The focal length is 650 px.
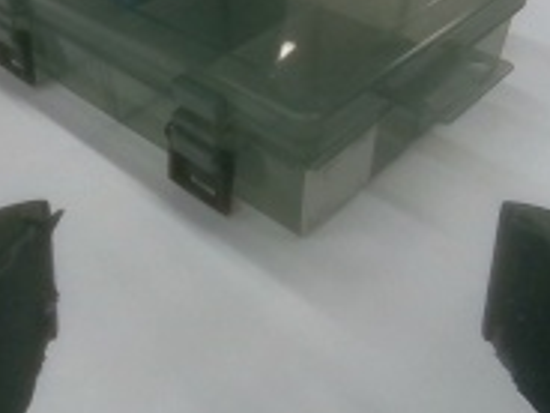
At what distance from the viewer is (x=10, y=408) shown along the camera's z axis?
0.077 m

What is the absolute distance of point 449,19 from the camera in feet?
0.741

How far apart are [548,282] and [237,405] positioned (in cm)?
10.9

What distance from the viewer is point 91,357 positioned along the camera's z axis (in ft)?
0.606

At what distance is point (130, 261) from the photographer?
210mm

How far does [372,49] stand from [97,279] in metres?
0.116

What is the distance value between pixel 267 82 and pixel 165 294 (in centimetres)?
7.3

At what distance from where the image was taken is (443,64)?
220 mm

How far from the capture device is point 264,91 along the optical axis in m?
0.195

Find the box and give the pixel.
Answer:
(255, 19)

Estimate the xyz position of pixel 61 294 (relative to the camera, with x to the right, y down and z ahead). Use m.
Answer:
(-0.068, 0.028, 0.199)

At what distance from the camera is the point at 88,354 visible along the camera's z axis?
185 millimetres

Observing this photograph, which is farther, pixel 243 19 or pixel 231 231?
pixel 243 19

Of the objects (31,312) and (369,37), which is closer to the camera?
(31,312)

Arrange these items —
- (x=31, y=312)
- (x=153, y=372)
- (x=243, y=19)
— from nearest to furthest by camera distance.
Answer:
(x=31, y=312) → (x=153, y=372) → (x=243, y=19)

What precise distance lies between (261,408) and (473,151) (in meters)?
0.130

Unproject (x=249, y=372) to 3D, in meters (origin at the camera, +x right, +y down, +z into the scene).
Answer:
(-0.008, 0.047, 0.183)

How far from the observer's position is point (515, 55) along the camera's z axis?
29.3cm
